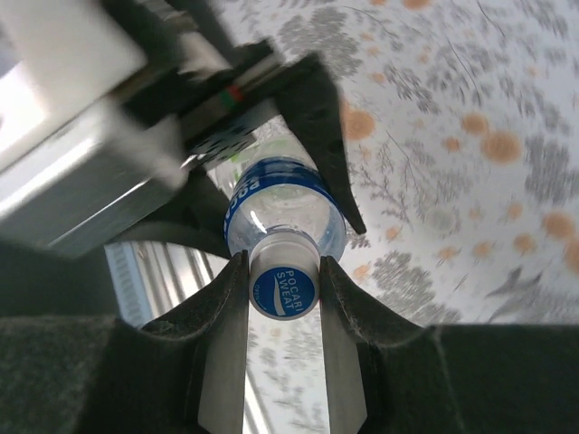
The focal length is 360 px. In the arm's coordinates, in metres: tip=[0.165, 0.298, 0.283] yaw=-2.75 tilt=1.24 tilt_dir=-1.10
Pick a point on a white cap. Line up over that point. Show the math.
White cap: pixel (284, 259)
Going straight down, the gripper lands at: (287, 261)
Error right in the picture ≈ 0.002 m
Error up in the picture ≈ -0.003 m
Picture right, in the arm's axes = (cos(yaw), sin(yaw)) = (cos(-2.75), sin(-2.75)) = (-0.924, -0.382)
Picture up, in the arm's axes = (-sin(yaw), cos(yaw)) = (0.382, -0.924)
Move = error right × picture right + error up × picture up = 0.002 × (-0.924, -0.382) + (-0.003) × (0.382, -0.924) = (-0.003, 0.002) m
New position = tip + move = (0.165, 0.298) + (-0.003, 0.002) = (0.162, 0.300) m
Distance to move = √((-0.003)² + 0.002²) = 0.004 m
Lined up before moving (within 0.02 m)? 0.004 < 0.02, so yes
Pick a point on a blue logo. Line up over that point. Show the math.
Blue logo: pixel (284, 291)
Going straight down, the gripper lands at: (287, 261)
Error right in the picture ≈ 0.001 m
Error up in the picture ≈ -0.014 m
Picture right, in the arm's axes = (cos(yaw), sin(yaw)) = (cos(-2.75), sin(-2.75)) = (-0.924, -0.382)
Picture up, in the arm's axes = (-sin(yaw), cos(yaw)) = (0.382, -0.924)
Move = error right × picture right + error up × picture up = 0.001 × (-0.924, -0.382) + (-0.014) × (0.382, -0.924) = (-0.006, 0.013) m
New position = tip + move = (0.165, 0.298) + (-0.006, 0.013) = (0.159, 0.311) m
Distance to move = √((-0.006)² + 0.013²) = 0.014 m
Lined up before moving (within 0.02 m)? 0.014 < 0.02, so yes
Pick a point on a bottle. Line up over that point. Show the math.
Bottle: pixel (284, 219)
Going straight down, the gripper lands at: (287, 261)
Error right in the picture ≈ -0.004 m
Error up in the picture ≈ 0.023 m
Picture right, in the arm's axes = (cos(yaw), sin(yaw)) = (cos(-2.75), sin(-2.75)) = (-0.924, -0.382)
Picture up, in the arm's axes = (-sin(yaw), cos(yaw)) = (0.382, -0.924)
Move = error right × picture right + error up × picture up = -0.004 × (-0.924, -0.382) + 0.023 × (0.382, -0.924) = (0.012, -0.020) m
New position = tip + move = (0.165, 0.298) + (0.012, -0.020) = (0.177, 0.278) m
Distance to move = √(0.012² + (-0.020)²) = 0.023 m
Lined up before moving (within 0.02 m)? 0.023 ≥ 0.02, so no
